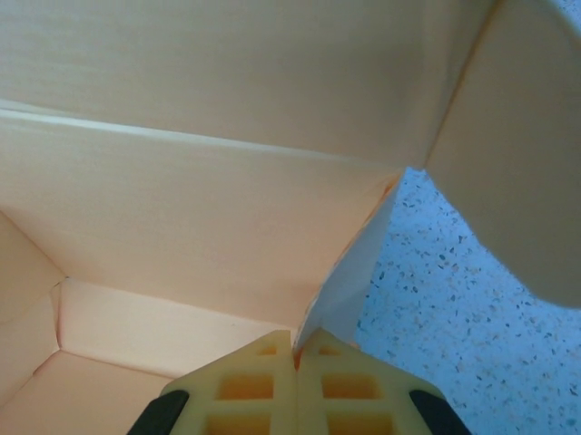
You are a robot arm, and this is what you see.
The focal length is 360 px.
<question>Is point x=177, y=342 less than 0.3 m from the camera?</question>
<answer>yes</answer>
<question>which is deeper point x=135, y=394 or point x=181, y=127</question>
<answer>point x=135, y=394</answer>
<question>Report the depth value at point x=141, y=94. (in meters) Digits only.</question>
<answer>0.088</answer>
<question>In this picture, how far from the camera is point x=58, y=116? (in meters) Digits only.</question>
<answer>0.098</answer>
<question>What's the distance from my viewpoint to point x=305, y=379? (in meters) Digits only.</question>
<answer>0.067</answer>
